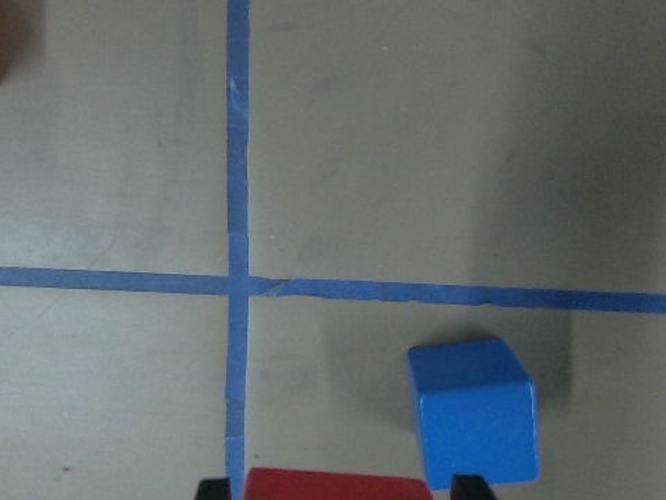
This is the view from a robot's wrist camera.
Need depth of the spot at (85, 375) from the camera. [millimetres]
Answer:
328 mm.
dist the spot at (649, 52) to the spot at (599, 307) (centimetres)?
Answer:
11.7 cm.
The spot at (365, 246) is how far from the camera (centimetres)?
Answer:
31.3 cm.
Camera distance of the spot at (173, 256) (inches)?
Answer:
12.3 in.
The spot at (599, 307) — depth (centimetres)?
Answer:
32.1 cm.
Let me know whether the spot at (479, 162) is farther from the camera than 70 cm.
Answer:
No.
